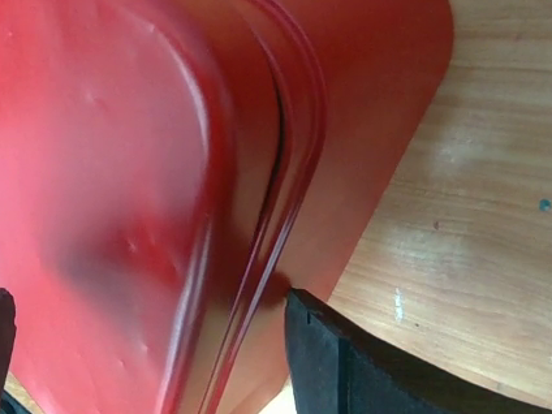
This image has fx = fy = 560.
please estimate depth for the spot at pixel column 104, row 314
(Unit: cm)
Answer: 12.8
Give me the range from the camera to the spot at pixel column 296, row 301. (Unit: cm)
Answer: 13.5
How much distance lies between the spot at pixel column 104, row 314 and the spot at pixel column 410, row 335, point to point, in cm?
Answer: 9.4
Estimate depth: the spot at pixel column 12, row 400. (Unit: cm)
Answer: 51.0
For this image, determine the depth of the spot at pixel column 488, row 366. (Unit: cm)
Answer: 16.4
